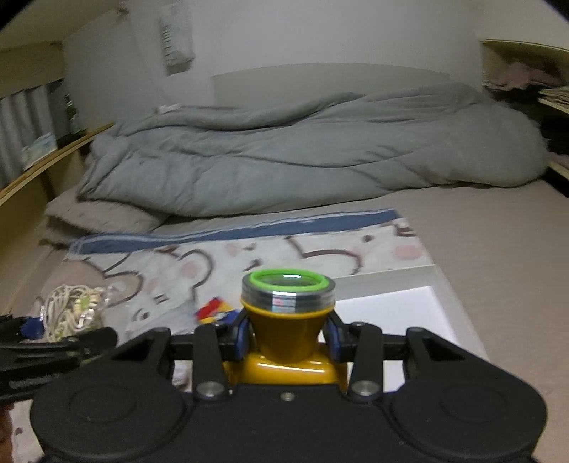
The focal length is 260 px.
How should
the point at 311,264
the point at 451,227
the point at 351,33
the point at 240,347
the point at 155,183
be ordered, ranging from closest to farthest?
1. the point at 240,347
2. the point at 311,264
3. the point at 451,227
4. the point at 155,183
5. the point at 351,33

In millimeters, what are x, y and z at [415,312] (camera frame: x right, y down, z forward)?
(215, 115, 403)

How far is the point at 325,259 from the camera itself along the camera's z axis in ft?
1.772

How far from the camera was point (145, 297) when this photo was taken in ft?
1.662

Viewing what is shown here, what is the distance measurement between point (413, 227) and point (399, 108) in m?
0.573

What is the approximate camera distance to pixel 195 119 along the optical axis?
2.838ft

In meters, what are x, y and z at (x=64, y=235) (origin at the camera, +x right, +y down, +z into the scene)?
(-0.768, -0.033, 0.651)

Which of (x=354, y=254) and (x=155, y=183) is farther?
(x=155, y=183)

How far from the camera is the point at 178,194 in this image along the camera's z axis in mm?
709

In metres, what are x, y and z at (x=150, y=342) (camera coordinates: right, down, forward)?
(-0.047, 0.033, 0.076)

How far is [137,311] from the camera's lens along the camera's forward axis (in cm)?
47.7

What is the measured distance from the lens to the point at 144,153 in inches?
29.12

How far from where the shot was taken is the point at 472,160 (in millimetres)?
700

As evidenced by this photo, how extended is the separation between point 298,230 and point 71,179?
3.505 feet

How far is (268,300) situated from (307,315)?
16 millimetres

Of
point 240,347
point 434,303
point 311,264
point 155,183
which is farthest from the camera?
point 155,183

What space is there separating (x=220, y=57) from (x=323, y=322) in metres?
1.264

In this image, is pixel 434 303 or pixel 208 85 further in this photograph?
pixel 208 85

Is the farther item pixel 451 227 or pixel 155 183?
pixel 155 183

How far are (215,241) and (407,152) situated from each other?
0.613m

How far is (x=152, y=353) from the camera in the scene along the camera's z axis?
0.222 ft

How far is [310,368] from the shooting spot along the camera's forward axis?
104 mm

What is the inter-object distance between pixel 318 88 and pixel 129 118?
970mm
